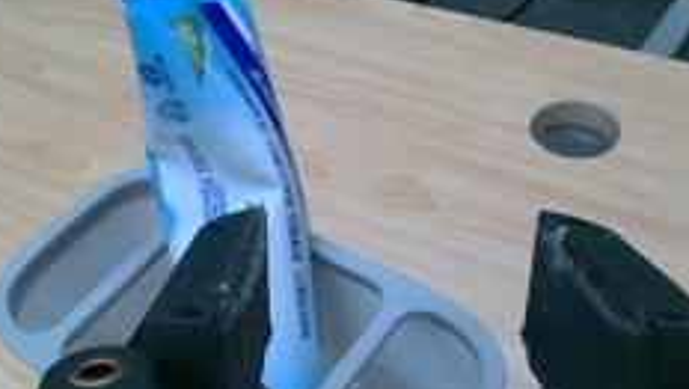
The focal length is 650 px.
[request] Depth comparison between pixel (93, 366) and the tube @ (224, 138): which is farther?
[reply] The more distant is the tube @ (224, 138).
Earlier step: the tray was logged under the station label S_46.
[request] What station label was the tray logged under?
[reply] The tray was logged under station label S_46.
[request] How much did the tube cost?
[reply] I can't tell the tube's price from the photo.
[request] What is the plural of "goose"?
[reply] The plural of "goose" is "geese".
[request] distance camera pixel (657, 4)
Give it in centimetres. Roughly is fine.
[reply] It's roughly 150 centimetres from the lens.
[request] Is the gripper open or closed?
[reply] Open
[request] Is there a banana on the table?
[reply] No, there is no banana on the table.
